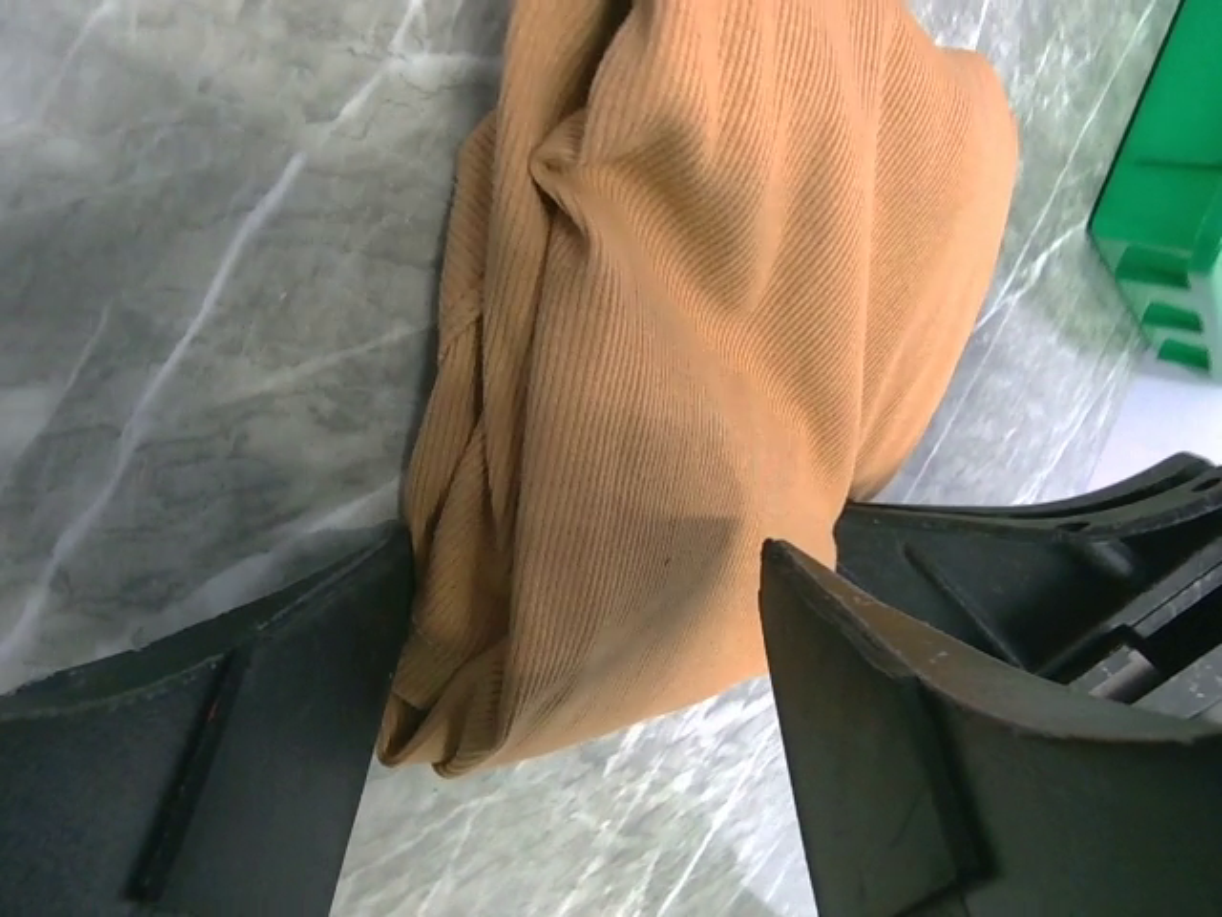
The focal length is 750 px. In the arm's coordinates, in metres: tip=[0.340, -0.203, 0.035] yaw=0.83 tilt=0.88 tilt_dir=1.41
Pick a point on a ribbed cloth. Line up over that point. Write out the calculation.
Ribbed cloth: pixel (728, 220)
Spot straight below the gripper: (578, 552)
Offset right in the image ≈ 0.027 m
Offset up in the image ≈ 0.063 m
Image right, in the arm's axes = (cos(yaw), sin(yaw)) = (cos(0.83), sin(0.83)) = (0.675, 0.738)
Image up, in the arm's axes = (-sin(yaw), cos(yaw)) = (-0.738, 0.675)
Move = offset right × image right + offset up × image up = 0.027 × (0.675, 0.738) + 0.063 × (-0.738, 0.675) = (-0.028, 0.062) m
Goal = tip + move = (0.340, -0.203) + (-0.028, 0.062) = (0.312, -0.141) m
Distance to move = √((-0.028)² + 0.062²) = 0.068 m
Lined up before the move (within 0.02 m)? 0.068 ≥ 0.02, so no
